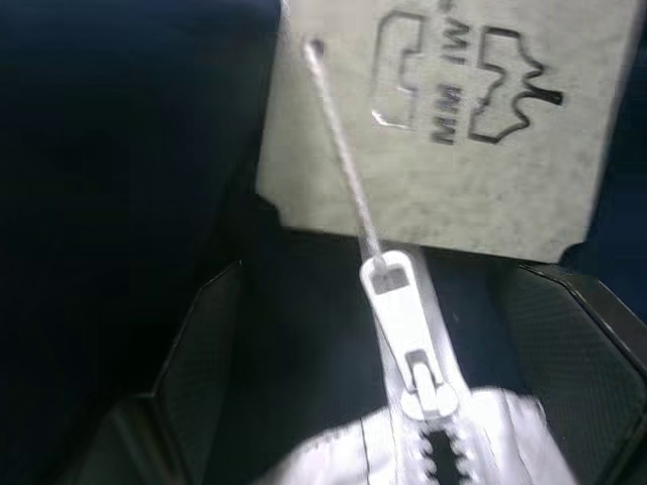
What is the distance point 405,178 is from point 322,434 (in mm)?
58

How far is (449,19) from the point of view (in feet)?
0.259

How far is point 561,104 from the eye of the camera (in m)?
0.082

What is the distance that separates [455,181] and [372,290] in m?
0.028

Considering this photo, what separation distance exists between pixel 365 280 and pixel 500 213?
3.1cm

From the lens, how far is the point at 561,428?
0.245ft

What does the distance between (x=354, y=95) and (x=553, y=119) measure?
0.042 metres

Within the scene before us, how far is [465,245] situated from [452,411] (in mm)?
34

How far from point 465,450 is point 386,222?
0.048 m

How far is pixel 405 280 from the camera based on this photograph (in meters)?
0.083

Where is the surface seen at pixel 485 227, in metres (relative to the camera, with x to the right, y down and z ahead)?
(0.034, -0.003, 0.083)

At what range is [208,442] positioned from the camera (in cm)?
7.2

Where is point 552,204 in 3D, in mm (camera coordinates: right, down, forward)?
(48, -8, 82)

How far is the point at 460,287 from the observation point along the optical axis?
90 mm

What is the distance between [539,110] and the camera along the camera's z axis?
0.081m

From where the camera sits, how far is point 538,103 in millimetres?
81

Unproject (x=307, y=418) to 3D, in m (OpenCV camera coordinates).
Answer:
(-0.004, 0.040, 0.092)

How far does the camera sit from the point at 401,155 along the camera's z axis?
8.0 cm
